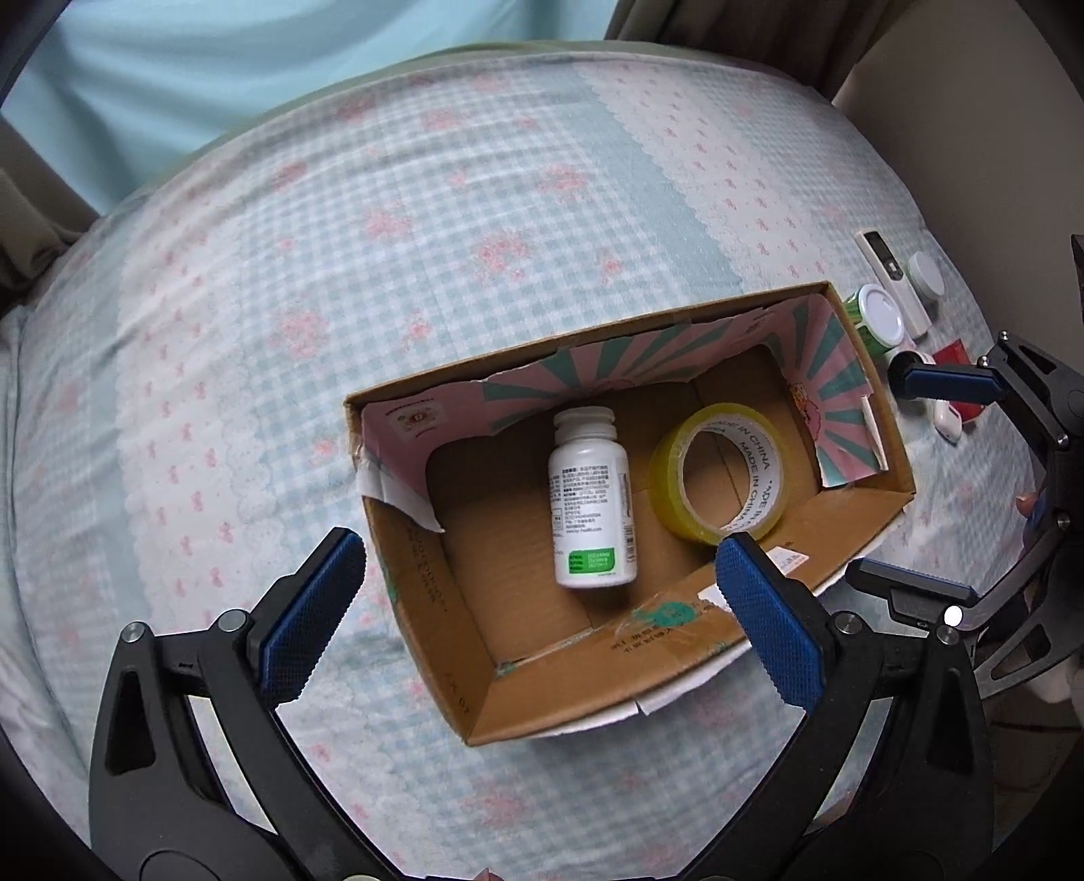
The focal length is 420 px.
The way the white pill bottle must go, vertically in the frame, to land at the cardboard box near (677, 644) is down.
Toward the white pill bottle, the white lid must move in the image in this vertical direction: down.
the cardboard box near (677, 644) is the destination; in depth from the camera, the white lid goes closer
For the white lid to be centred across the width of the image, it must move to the left.
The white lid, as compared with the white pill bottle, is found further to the right in the image.
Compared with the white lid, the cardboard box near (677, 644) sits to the left in the photo.
